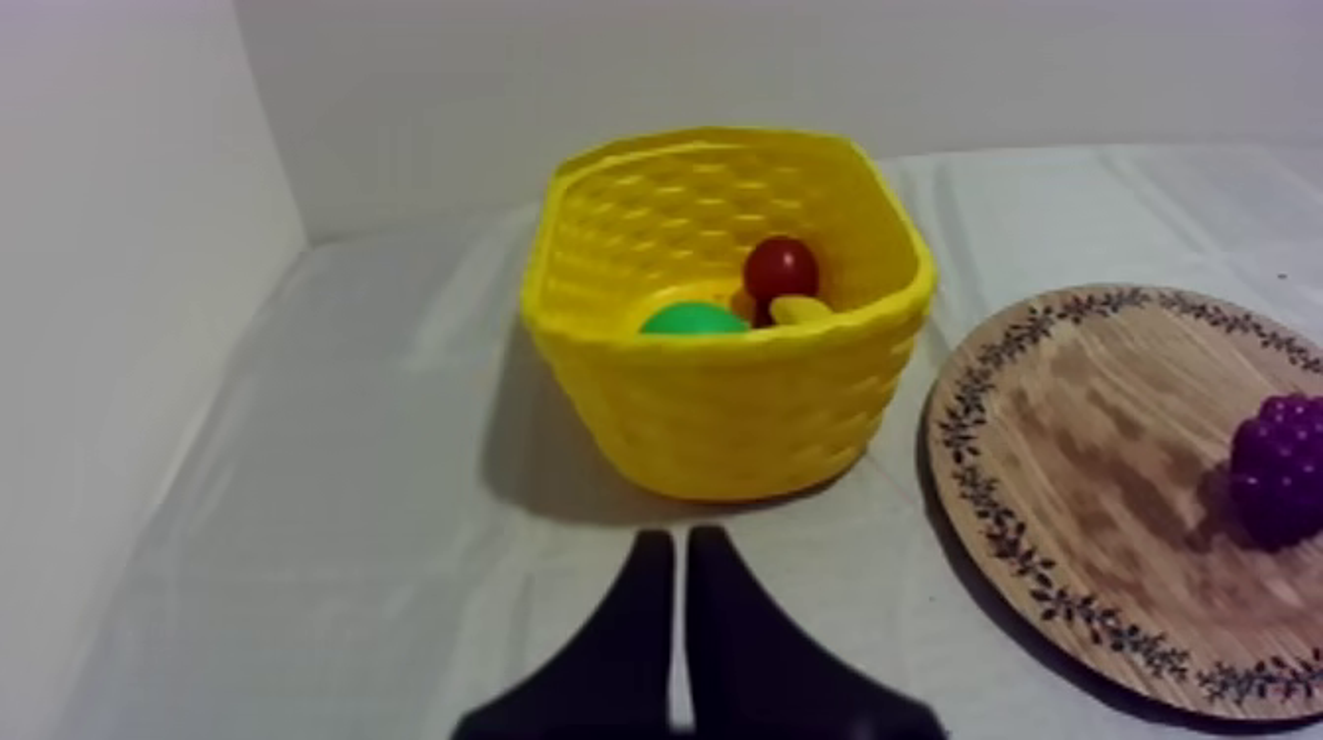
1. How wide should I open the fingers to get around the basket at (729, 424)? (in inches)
6.8
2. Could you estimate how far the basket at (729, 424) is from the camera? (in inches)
12.5
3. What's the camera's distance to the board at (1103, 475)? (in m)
0.325
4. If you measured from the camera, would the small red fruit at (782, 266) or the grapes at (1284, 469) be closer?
grapes
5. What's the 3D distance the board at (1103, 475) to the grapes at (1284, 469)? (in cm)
9.5
